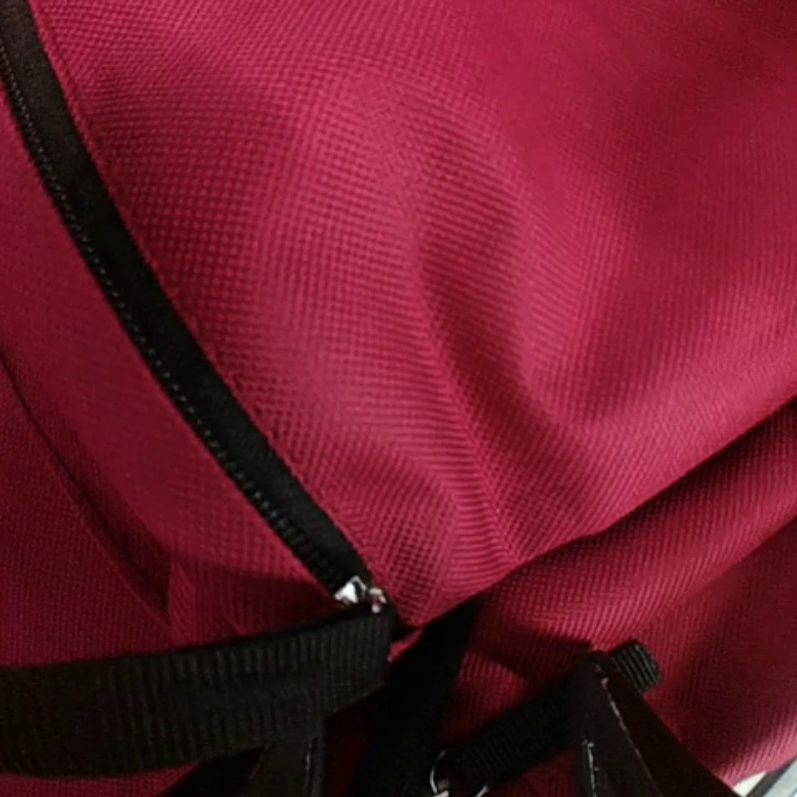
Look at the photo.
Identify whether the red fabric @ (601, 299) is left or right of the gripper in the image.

From what I can see, right.

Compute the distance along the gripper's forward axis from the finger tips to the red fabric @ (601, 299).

It's 12 mm.

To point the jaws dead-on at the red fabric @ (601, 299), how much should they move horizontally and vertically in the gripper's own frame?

You'd move 20 mm to the right and 65 mm up.

